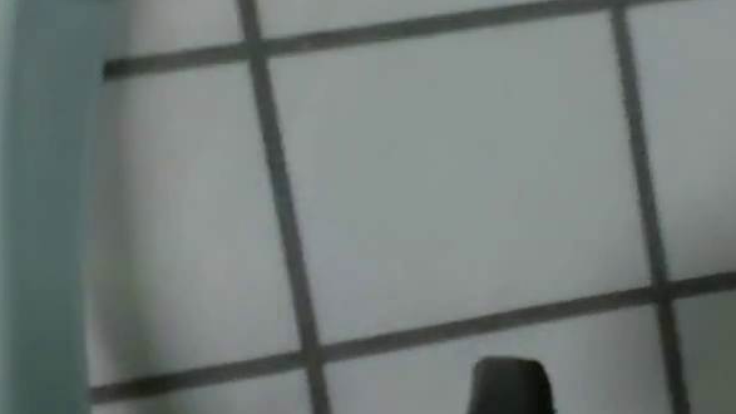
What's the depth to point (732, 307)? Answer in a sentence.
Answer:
Measured from the camera, point (732, 307) is 15.0 cm away.
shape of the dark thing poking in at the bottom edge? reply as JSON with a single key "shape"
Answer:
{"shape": "blocky with rounded top corners"}
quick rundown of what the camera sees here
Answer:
A close, blurry view of a pale tiled surface with dark grout lines, tilted slightly in the frame. A light blue-green strip runs down the left side, and a dark blocky tip, probably part of the gripper, pokes in at the bottom. No loose objects are clearly visible on the tiles.
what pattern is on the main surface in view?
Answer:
grid of dark lines
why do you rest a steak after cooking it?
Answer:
so it keeps more of its juices
